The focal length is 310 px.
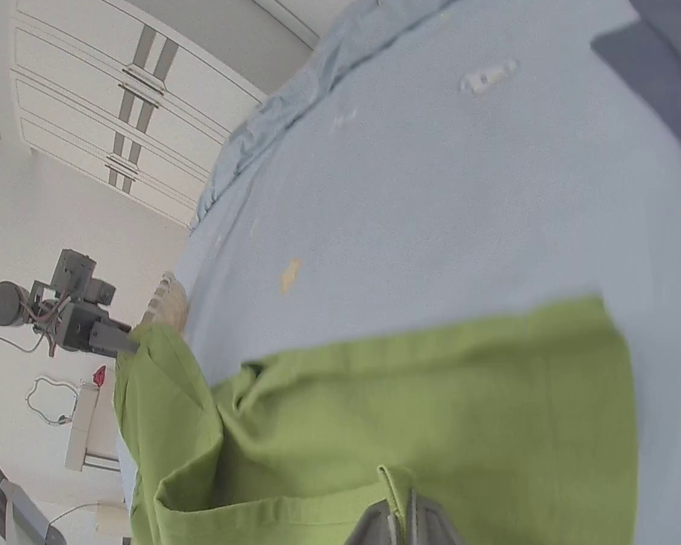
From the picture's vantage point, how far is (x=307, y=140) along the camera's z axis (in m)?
0.501

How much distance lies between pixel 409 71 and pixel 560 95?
234mm

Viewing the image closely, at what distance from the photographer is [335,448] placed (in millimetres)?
122

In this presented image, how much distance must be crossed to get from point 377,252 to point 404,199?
0.041m

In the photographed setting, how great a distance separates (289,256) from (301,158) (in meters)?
0.220

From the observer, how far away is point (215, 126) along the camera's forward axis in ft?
4.936

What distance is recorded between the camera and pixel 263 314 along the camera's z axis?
0.298m

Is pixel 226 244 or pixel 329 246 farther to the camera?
pixel 226 244

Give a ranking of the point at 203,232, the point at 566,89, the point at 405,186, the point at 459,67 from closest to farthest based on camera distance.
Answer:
the point at 566,89 < the point at 405,186 < the point at 459,67 < the point at 203,232

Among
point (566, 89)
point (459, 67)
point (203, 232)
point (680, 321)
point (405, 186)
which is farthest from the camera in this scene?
point (203, 232)

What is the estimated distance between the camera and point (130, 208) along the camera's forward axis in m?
2.284

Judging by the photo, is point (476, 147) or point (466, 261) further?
point (476, 147)

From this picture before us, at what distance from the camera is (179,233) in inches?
99.93

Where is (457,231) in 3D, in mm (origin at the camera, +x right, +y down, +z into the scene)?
(60, -23, 157)

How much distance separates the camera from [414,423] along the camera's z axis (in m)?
0.101

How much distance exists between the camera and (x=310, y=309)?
9.13 inches

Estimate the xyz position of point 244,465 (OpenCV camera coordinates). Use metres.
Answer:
(-0.066, 0.119, 0.174)

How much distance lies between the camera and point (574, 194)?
0.371ft

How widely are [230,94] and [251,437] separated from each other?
4.992 ft

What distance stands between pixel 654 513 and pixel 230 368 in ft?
1.087

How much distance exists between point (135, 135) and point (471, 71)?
1999 millimetres

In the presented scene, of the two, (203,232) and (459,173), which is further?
(203,232)

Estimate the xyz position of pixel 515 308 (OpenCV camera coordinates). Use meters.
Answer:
(0.070, 0.013, 0.113)
